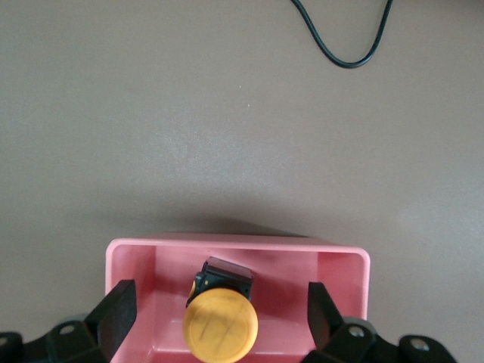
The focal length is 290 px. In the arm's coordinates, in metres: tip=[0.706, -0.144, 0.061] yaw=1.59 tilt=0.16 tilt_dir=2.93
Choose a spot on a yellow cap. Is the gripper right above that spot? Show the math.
Yellow cap: at (221, 326)
Spot straight below the gripper: (224, 289)
Gap right in the picture ≈ -0.001 m
Gap up in the picture ≈ -0.013 m
Picture right, in the arm's axes = (cos(yaw), sin(yaw)) = (cos(1.59), sin(1.59)) = (-0.019, 1.000)
Picture up, in the arm's axes = (-sin(yaw), cos(yaw)) = (-1.000, -0.019)
Move = gap right * picture right + gap up * picture up = -0.001 * (-0.019, 1.000) + (-0.013) * (-1.000, -0.019) = (0.013, -0.001) m
Goal = tip + move = (0.706, -0.144) + (0.013, -0.001) = (0.719, -0.145) m
Distance to move = sqrt(0.013^2 + (-0.001)^2) = 0.013 m
Lined up (within 0.02 m)? 0.013 < 0.02, so yes
